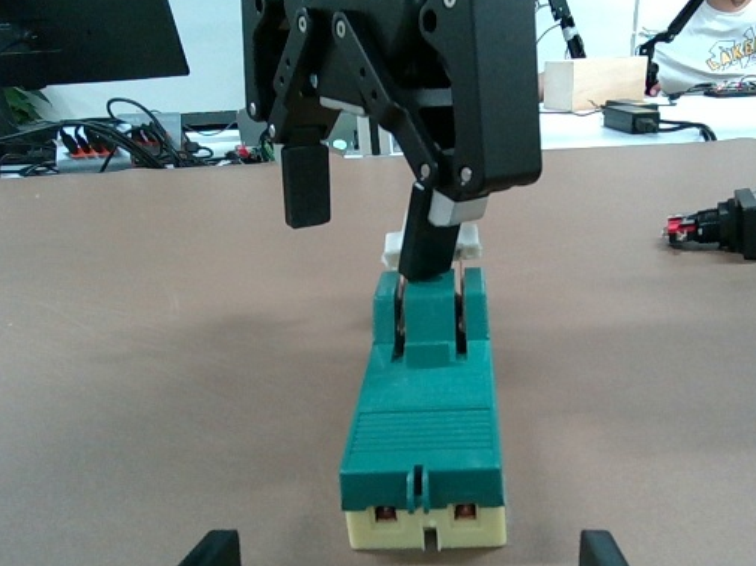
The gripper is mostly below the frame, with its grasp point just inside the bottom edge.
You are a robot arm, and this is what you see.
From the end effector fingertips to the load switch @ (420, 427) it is 1.5 in.
